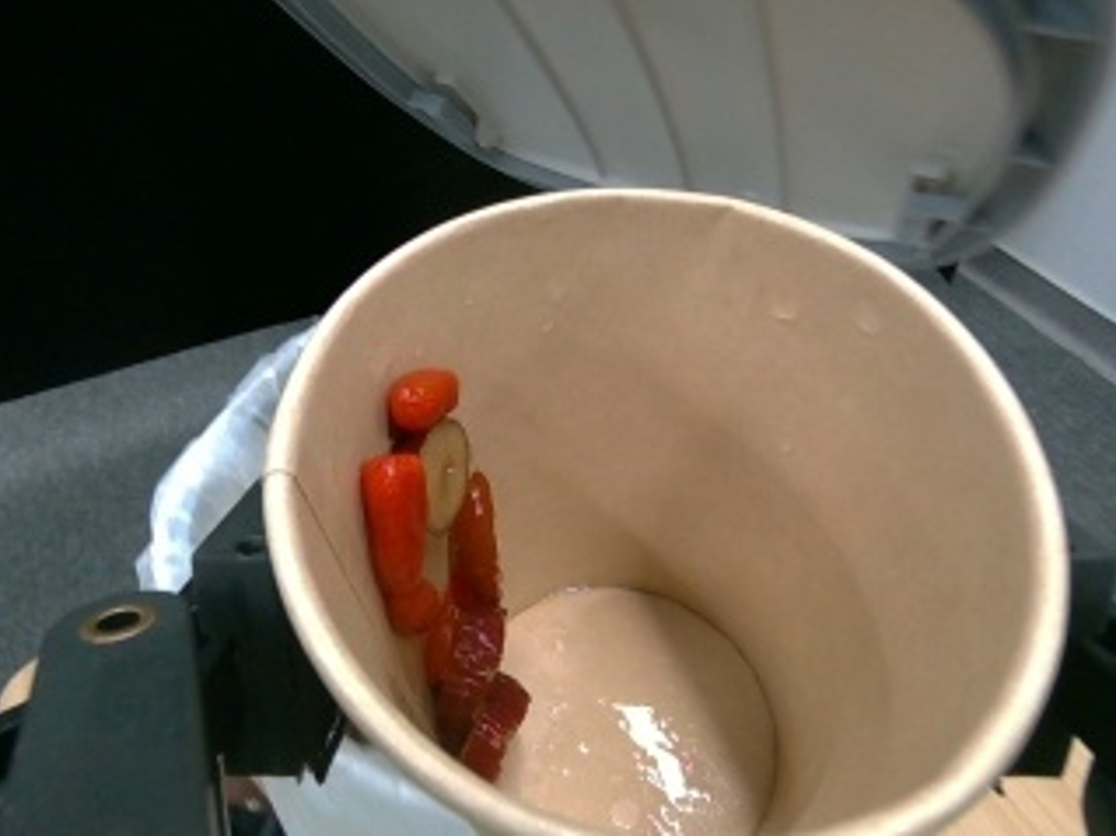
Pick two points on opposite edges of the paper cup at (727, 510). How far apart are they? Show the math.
True size ≈ 7.3 cm
Endpoints: (267, 510), (1058, 510)
Apparent size = 1058 - 267 = 791 px
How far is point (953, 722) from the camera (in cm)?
7.0
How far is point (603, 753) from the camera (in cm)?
13.9
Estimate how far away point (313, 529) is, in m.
0.07
